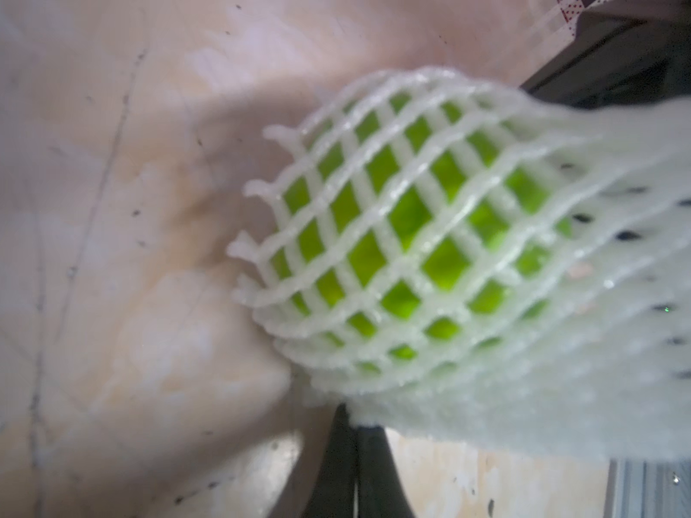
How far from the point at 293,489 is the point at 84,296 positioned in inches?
2.92

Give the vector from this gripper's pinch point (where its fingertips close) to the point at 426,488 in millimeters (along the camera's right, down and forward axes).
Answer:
(28, 34, 17)

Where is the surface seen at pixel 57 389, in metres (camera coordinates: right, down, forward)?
(-0.063, 0.027, 0.066)

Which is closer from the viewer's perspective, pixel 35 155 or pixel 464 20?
pixel 35 155

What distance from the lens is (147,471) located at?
7.1cm

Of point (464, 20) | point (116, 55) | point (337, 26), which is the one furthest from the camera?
point (464, 20)

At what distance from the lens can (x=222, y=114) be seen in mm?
98

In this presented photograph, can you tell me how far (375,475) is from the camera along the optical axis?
66mm

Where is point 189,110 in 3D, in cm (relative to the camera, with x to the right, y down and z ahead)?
(-4.9, -4.4, 9.2)

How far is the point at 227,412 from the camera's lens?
0.08m

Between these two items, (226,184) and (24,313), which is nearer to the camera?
(24,313)

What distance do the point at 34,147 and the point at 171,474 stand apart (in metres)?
0.08

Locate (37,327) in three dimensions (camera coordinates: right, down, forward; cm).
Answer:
(-6.7, 1.4, 6.6)

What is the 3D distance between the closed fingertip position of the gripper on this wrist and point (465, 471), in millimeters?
67

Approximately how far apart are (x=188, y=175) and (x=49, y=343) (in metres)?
0.05

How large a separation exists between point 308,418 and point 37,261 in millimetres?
79

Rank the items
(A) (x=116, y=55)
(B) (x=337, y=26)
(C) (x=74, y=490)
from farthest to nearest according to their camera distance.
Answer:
(B) (x=337, y=26) > (A) (x=116, y=55) > (C) (x=74, y=490)

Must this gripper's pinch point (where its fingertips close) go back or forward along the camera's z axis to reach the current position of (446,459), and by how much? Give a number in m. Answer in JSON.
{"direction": "forward", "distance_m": 0.025}

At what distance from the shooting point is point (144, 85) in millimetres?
87

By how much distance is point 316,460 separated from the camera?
0.303 ft

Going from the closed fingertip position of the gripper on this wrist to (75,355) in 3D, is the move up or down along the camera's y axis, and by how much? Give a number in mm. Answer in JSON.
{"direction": "up", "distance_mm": 29}

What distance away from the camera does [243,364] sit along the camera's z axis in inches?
3.43

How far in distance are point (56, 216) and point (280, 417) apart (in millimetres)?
75

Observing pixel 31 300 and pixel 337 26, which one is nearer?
pixel 31 300

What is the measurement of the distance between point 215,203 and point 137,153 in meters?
0.02

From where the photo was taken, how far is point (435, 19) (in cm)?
18.9

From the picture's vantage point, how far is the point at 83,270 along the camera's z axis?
0.07 m
